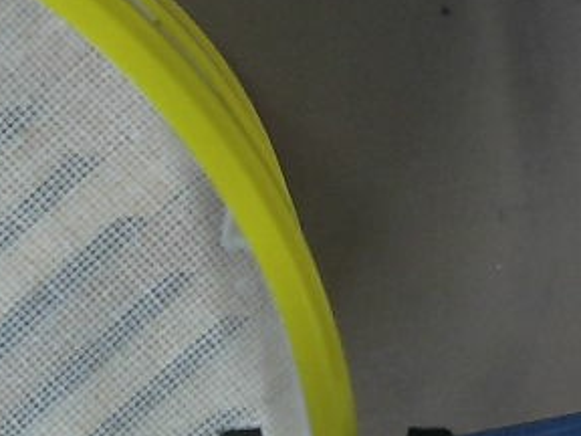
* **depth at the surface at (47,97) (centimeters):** 17.3
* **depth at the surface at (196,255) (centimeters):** 17.7
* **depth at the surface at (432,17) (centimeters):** 24.9
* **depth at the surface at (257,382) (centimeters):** 18.1
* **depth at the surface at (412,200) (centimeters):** 26.0
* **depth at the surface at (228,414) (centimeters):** 18.5
